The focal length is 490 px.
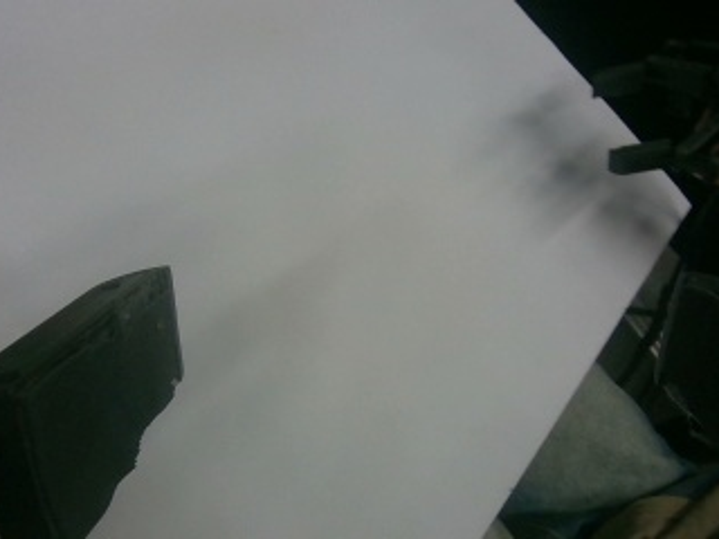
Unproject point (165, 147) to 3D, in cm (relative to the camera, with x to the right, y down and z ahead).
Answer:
(-11.9, -7.5, 30.1)

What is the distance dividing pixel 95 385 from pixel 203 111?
0.949 feet

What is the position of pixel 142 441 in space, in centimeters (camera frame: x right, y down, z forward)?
(-10.5, 8.4, 24.0)

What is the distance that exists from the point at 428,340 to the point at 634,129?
0.40 metres

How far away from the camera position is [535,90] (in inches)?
19.00

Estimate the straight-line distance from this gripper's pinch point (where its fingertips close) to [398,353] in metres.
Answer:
0.20

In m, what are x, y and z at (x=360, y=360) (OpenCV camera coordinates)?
(0.001, 0.056, 0.298)

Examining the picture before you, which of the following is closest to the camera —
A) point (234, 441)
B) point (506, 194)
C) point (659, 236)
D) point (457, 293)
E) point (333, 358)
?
point (234, 441)

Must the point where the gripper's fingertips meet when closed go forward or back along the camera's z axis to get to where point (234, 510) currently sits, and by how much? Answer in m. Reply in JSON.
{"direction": "forward", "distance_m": 0.130}

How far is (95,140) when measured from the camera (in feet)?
0.94

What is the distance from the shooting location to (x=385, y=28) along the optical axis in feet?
1.40

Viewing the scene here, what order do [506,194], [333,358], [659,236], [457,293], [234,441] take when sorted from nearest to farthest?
[234,441], [333,358], [457,293], [506,194], [659,236]

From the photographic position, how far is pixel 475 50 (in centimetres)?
46.5

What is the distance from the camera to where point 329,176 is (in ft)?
1.12

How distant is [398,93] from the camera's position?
0.40 metres

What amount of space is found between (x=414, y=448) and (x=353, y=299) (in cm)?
9.7

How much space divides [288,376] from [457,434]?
0.377 ft

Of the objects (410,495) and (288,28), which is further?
(288,28)

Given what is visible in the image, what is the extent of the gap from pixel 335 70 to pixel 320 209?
128mm

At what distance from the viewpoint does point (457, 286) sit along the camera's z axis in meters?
0.35

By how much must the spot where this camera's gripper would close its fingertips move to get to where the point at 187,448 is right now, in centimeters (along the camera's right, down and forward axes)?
(-9.9, 8.2, 13.2)

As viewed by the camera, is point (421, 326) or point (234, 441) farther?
point (421, 326)

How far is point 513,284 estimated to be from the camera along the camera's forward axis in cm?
37.2

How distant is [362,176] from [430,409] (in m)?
0.17

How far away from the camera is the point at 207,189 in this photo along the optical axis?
30.2cm

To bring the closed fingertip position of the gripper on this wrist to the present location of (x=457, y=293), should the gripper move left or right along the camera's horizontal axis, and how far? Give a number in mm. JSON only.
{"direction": "right", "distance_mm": 57}

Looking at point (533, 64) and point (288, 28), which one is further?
point (533, 64)
